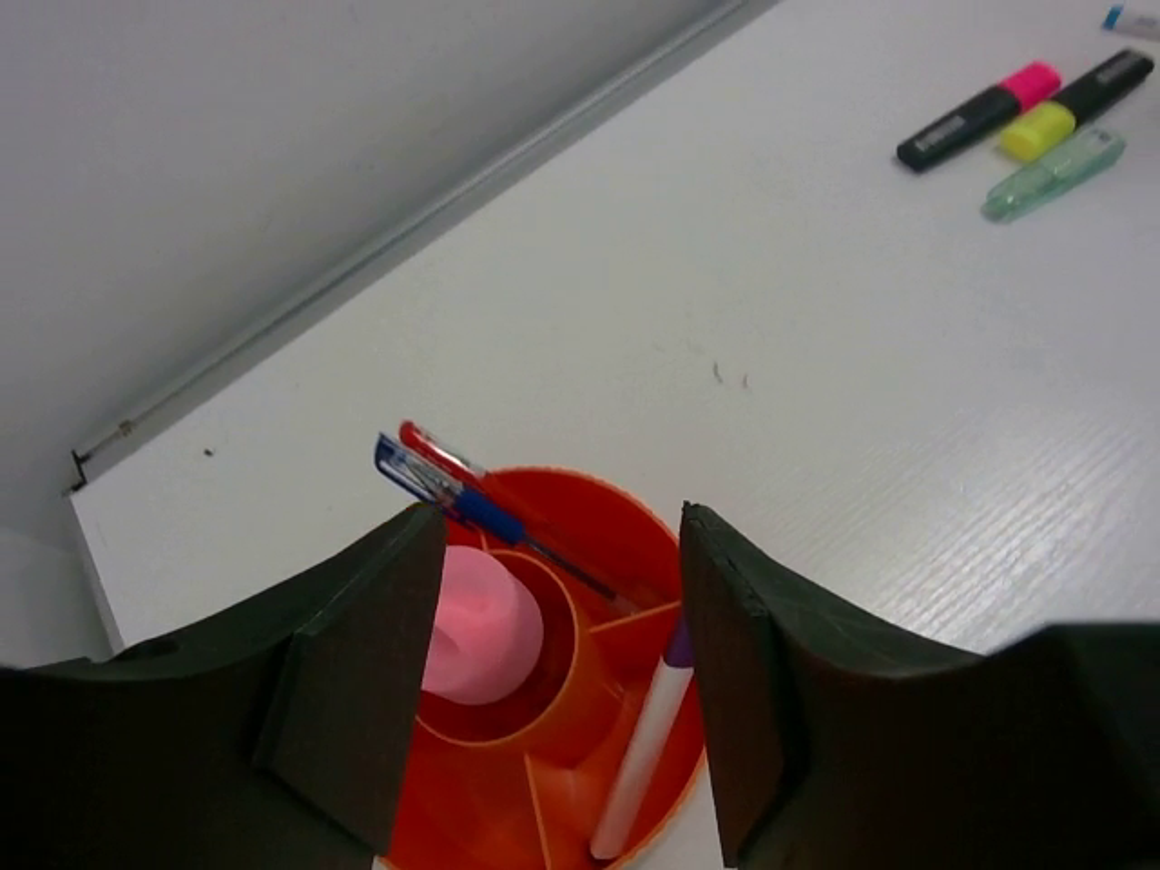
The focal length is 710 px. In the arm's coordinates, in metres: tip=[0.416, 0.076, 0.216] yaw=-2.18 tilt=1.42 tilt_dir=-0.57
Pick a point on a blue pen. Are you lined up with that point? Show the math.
Blue pen: at (396, 463)
Spot straight below the gripper: (654, 655)
Error right in the picture ≈ -0.082 m
Error up in the picture ≈ 0.065 m
Picture right, in the arm's axes = (cos(yaw), sin(yaw)) = (cos(-2.18), sin(-2.18)) = (-0.572, -0.820)
Picture up, in the arm's axes = (-sin(yaw), cos(yaw)) = (0.820, -0.572)
Move = error right * picture right + error up * picture up = -0.082 * (-0.572, -0.820) + 0.065 * (0.820, -0.572) = (0.100, 0.030) m
New position = tip + move = (0.416, 0.076) + (0.100, 0.030) = (0.516, 0.106) m
Distance to move = sqrt(0.100^2 + 0.030^2) = 0.104 m
Lined up (within 0.02 m)? 0.104 >= 0.02, so no
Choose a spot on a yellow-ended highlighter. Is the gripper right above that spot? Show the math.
Yellow-ended highlighter: at (1028, 136)
Spot straight below the gripper: (654, 655)
Error right in the picture ≈ 0.229 m
Error up in the picture ≈ 0.300 m
Picture right, in the arm's axes = (cos(yaw), sin(yaw)) = (cos(-2.18), sin(-2.18)) = (-0.572, -0.820)
Picture up, in the arm's axes = (-sin(yaw), cos(yaw)) = (0.820, -0.572)
Move = error right * picture right + error up * picture up = 0.229 * (-0.572, -0.820) + 0.300 * (0.820, -0.572) = (0.115, -0.359) m
New position = tip + move = (0.416, 0.076) + (0.115, -0.359) = (0.531, -0.283) m
Distance to move = sqrt(0.115^2 + (-0.359)^2) = 0.377 m
Lined up (within 0.02 m)? 0.377 >= 0.02, so no
